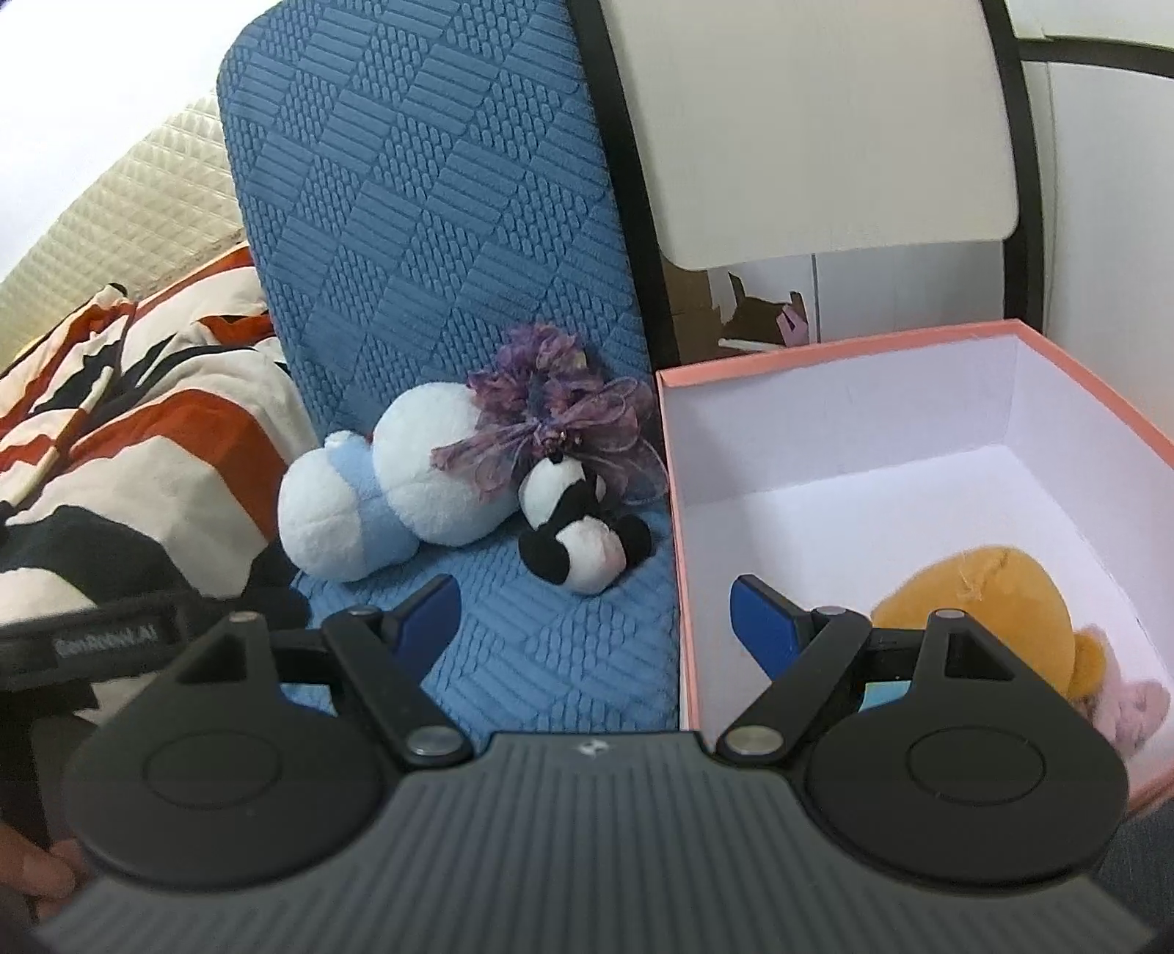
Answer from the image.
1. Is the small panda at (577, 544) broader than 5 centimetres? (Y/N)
Y
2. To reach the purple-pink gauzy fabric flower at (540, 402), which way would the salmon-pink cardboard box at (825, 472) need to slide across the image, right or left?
left
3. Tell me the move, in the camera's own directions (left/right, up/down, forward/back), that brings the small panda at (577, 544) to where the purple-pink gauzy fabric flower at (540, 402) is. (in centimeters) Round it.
3 left, 10 up, 5 forward
